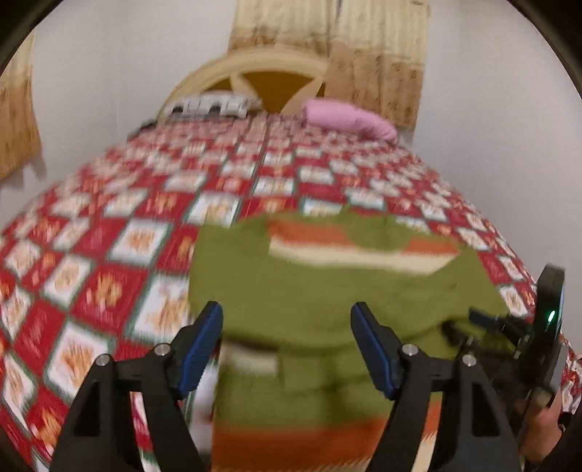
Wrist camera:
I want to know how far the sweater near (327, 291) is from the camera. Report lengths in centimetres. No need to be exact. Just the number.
23

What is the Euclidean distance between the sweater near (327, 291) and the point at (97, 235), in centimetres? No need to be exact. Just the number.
36

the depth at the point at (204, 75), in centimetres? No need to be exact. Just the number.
122

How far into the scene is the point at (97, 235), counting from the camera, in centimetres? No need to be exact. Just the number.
27

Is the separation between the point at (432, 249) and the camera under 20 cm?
no

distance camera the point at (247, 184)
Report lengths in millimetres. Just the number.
438

